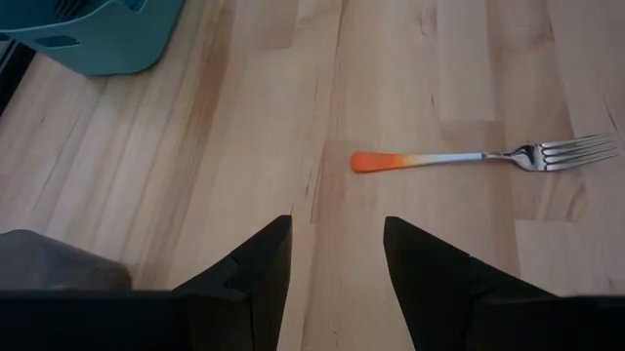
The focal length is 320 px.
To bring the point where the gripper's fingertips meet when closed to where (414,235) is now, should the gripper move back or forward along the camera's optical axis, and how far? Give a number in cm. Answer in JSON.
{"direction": "back", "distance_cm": 2.2}

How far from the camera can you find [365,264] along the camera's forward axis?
223mm

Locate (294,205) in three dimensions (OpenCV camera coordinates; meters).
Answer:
(-0.016, 0.021, 0.250)

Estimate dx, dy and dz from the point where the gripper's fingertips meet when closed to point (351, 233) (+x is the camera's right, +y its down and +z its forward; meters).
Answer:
(0.017, 0.021, 0.124)

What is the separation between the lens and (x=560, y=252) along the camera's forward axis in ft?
0.67

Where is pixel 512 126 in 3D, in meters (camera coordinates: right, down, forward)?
(0.151, -0.040, 0.240)

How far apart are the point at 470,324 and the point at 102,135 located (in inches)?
14.39

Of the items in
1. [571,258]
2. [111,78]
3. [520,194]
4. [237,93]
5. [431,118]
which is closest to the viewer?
[571,258]

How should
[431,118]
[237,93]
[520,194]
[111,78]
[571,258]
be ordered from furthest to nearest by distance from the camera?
[111,78]
[237,93]
[431,118]
[520,194]
[571,258]

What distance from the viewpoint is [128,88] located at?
13.27 inches

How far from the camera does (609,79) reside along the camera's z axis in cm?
23.9

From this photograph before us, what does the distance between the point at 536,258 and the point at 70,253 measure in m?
0.31

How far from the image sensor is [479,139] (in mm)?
241

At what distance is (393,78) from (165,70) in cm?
23.8

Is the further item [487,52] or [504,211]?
[487,52]

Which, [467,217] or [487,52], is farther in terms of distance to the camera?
[487,52]

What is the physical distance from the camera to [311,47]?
30.9cm

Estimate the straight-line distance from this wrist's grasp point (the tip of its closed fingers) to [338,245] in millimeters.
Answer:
126

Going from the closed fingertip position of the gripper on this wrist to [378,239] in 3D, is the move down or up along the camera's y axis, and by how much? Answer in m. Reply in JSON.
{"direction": "down", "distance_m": 0.025}

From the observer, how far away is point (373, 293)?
215 mm

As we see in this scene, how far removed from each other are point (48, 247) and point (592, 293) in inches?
13.48

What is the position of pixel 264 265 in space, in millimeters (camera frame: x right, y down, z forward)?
(-11, 19, 69)

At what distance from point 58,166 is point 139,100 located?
103 millimetres

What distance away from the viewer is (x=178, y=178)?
28.1 cm

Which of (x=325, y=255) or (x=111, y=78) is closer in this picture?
(x=325, y=255)

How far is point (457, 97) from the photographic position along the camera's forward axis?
25.8cm

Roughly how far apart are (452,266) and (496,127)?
0.699ft
